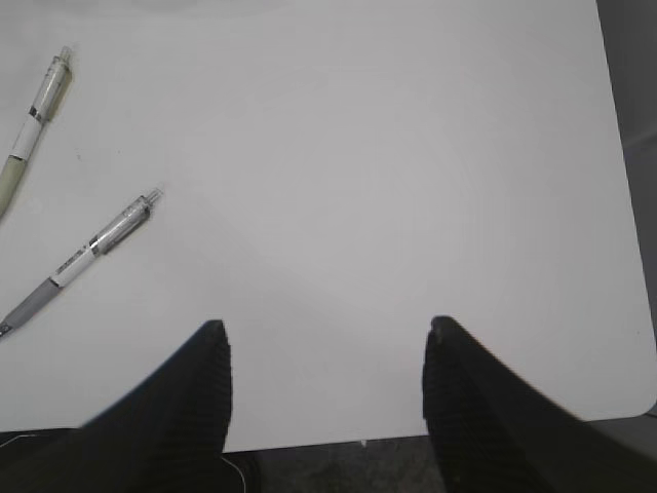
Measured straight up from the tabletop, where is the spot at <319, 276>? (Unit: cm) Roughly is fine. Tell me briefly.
It's 0 centimetres up.

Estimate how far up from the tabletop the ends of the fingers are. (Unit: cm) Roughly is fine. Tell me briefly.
The drop is 26 centimetres.

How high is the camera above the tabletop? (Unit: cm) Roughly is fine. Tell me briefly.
It's 39 centimetres up.

